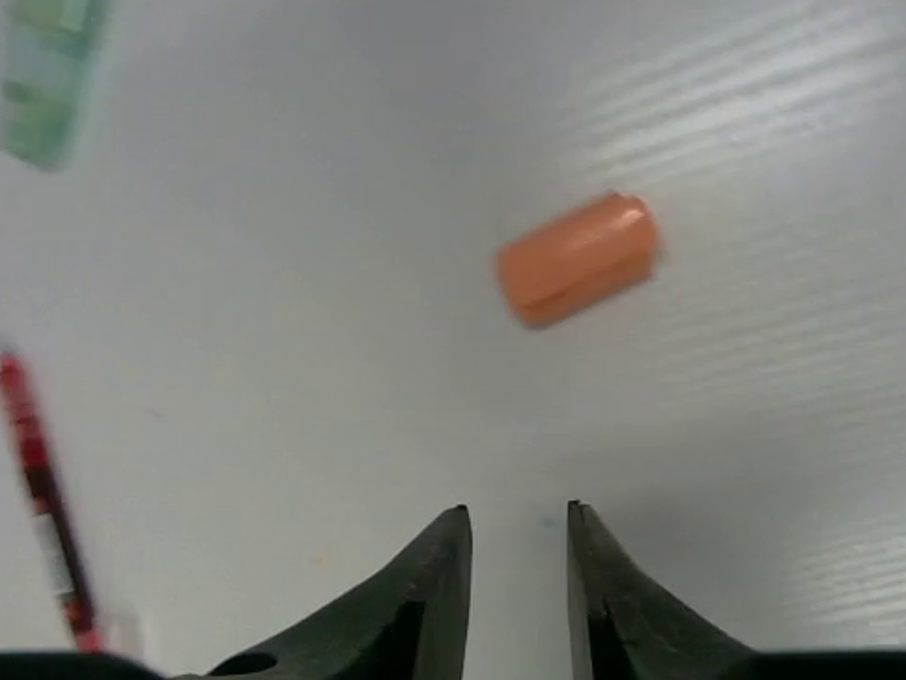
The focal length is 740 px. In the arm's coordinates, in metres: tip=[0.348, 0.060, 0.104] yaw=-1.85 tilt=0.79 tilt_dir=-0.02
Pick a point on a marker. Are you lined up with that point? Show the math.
Marker: pixel (10, 378)
Where the gripper would land if it went straight down: (592, 460)
Error right in the image ~ -0.214 m
Error up in the image ~ 0.025 m
Image right, in the arm's axes = (cos(yaw), sin(yaw)) = (cos(-1.85), sin(-1.85)) = (-0.276, -0.961)
Image up, in the arm's axes = (-sin(yaw), cos(yaw)) = (0.961, -0.276)
Move = error right * image right + error up * image up = -0.214 * (-0.276, -0.961) + 0.025 * (0.961, -0.276) = (0.083, 0.199) m
Target = tip + move = (0.348, 0.060) + (0.083, 0.199) = (0.431, 0.259) m
Length of the move = sqrt(0.083**2 + 0.199**2) = 0.216 m
Lined up (within 0.02 m)? 0.216 >= 0.02, so no
